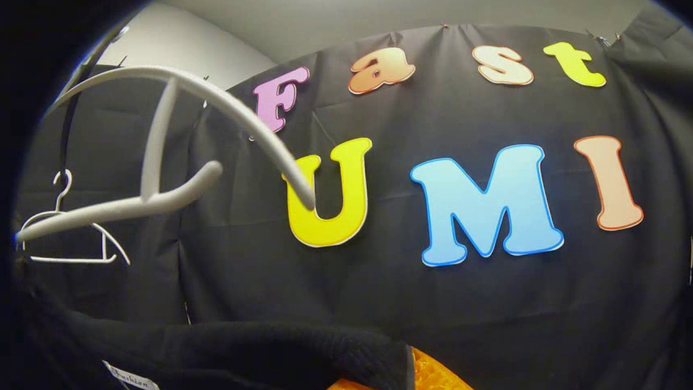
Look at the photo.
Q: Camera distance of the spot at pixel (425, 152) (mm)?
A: 621 mm
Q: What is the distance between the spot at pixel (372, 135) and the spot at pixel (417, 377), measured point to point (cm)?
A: 67.2 cm
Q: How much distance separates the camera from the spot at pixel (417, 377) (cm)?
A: 8.4 cm
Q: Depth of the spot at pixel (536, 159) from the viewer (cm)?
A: 50.4 cm
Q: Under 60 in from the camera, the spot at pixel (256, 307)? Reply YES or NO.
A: YES
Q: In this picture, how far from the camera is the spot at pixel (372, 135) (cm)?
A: 69.5 cm
